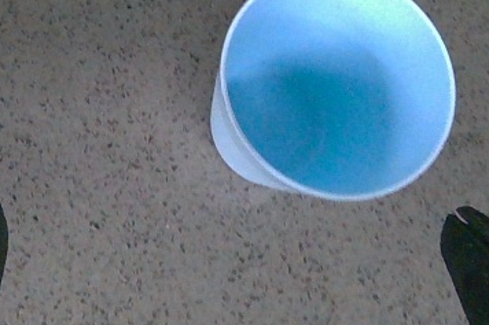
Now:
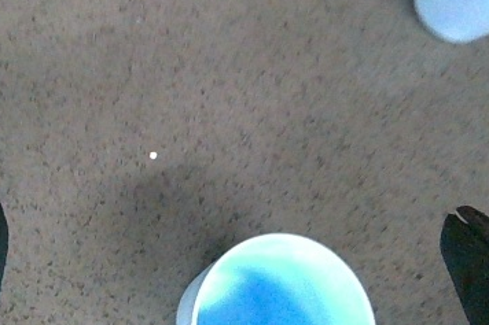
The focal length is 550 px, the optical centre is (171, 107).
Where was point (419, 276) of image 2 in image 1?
out of view
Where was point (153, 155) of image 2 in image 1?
out of view
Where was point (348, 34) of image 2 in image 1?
out of view
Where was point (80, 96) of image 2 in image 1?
[426, 222]
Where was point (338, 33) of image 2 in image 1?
out of view
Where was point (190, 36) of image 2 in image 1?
out of view
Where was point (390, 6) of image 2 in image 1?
out of view
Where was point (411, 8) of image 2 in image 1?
out of view
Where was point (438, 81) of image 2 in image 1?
out of view
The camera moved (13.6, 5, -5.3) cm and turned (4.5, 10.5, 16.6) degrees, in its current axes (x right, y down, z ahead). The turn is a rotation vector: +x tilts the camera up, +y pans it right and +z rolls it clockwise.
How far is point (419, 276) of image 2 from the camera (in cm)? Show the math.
Match in image 1: out of view, so can't triangulate
Depth ≈ 31.6 cm
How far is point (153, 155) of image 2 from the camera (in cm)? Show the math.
Match in image 1: out of view, so can't triangulate
Depth ≈ 31.3 cm
